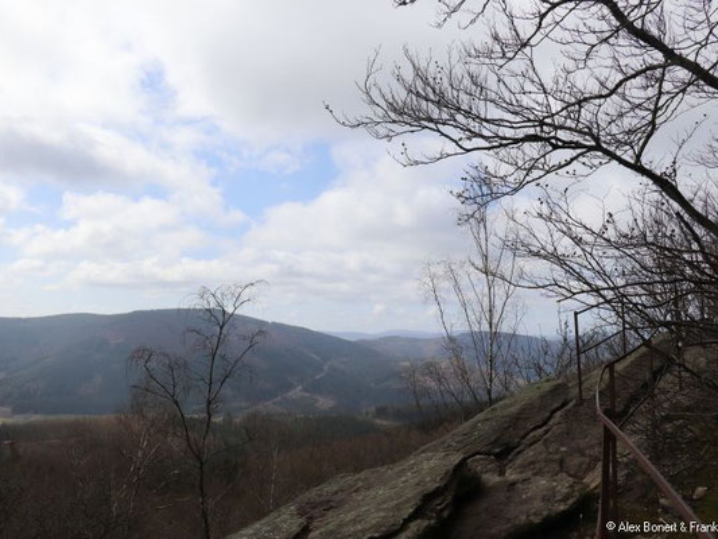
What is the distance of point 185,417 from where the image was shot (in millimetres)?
19568

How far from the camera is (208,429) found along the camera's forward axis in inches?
770

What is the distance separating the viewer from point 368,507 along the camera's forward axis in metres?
7.90

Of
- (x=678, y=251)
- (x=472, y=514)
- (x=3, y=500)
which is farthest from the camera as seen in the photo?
(x=3, y=500)

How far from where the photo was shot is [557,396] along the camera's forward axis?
10098mm

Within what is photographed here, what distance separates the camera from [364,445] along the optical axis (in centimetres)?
7250

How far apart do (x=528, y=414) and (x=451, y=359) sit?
12253 mm

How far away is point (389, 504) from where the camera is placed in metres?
7.63

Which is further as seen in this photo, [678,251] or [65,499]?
[65,499]

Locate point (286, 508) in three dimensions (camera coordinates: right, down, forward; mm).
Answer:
(-1143, 3759, 9563)

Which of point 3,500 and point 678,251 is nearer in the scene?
point 678,251

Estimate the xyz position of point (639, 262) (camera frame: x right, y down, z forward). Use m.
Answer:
(2.50, -0.07, 5.43)

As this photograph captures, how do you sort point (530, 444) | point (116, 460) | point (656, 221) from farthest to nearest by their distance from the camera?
point (116, 460), point (530, 444), point (656, 221)

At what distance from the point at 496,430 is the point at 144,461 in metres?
20.8

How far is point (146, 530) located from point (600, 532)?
165 ft

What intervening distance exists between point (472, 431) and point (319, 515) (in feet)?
9.37

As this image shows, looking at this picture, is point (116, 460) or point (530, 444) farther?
point (116, 460)

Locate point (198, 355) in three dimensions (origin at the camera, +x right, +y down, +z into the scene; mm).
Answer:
(-5232, 2794, 19865)

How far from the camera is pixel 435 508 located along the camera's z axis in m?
7.41

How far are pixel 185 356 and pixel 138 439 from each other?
32.7ft

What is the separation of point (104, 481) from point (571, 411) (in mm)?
32357

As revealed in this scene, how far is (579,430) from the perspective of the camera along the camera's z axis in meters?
8.67

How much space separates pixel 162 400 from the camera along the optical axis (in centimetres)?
2048
